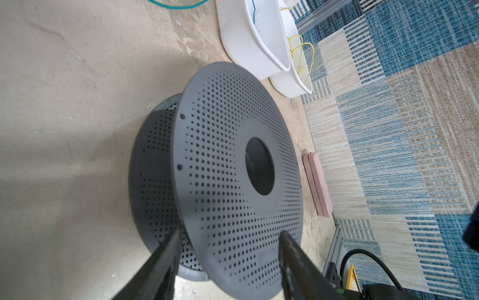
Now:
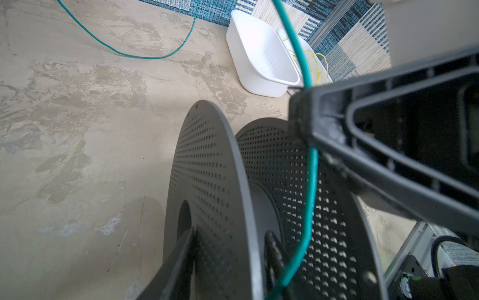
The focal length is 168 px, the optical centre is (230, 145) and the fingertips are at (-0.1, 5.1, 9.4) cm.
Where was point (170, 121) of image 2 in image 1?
[74, 55]
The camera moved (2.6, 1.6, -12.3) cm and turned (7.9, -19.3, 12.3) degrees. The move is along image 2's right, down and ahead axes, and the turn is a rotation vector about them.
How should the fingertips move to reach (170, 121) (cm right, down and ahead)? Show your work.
Same point in image 1: (74, 55)
Lens distortion: small
With the camera's turn undone = (74, 55) rotated by (-7.9, 19.3, -12.3) degrees = (152, 119)
Parallax in x = 152 - 170 = -18 px
Pixels from centre = 152 - 230 = -78 px
Depth = (focal length * move right - pixels from centre * move ahead) / parallax = (168 * 2.6 - (-78) * (-12.3)) / (-18) = (436.8 - 959.4) / (-18) = -522.6 / (-18) = 29.0 cm
Right of the camera ≈ -10.2 cm
Down from the camera ≈ -3.8 cm
Offset = (right, down, depth) - fingertips = (-10.2, -3.8, 29.0) - (-0.1, 5.1, 9.4) = (-10.1, -8.9, 19.6) cm
Would the fingertips close on that exact spot? no
